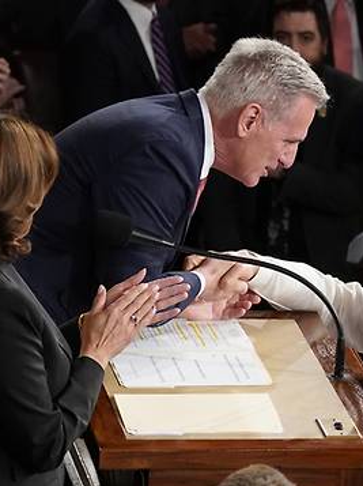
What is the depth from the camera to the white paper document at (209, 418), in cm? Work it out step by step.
Opposite edges: (119, 415), (278, 413)
Real span parallel to the image plane ≈ 27.5 cm
Span in pixels = sqrt((278 - 119)^2 + (415 - 413)^2) = 159 px
Focal length ≈ 3160 px
Distance from the camera = focal length * real span / span in pixels = 3160 * 27.5 / 159 = 546.5 cm
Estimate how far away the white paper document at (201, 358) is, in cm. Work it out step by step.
Opposite edges: (111, 365), (262, 361)
Real span parallel to the image plane ≈ 28.6 cm
Span in pixels = sqrt((262 - 111)^2 + (365 - 361)^2) = 151 px
Distance from the camera = focal length * real span / span in pixels = 3160 * 28.6 / 151 = 598.5 cm
